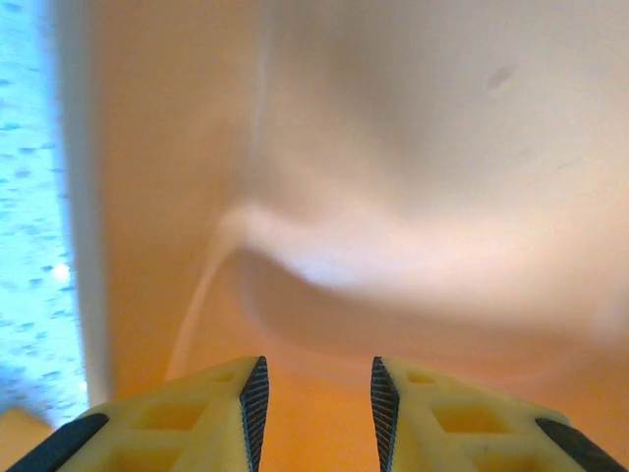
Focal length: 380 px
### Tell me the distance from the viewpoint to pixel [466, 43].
107 millimeters

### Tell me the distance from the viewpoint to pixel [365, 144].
116 millimeters

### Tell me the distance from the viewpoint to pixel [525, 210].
132 millimeters

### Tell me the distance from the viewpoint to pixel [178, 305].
139 millimeters

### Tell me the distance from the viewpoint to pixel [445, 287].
153 millimeters

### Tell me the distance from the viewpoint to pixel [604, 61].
113 millimeters

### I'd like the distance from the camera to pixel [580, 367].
178 millimeters

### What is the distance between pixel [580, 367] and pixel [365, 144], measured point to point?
155 millimeters

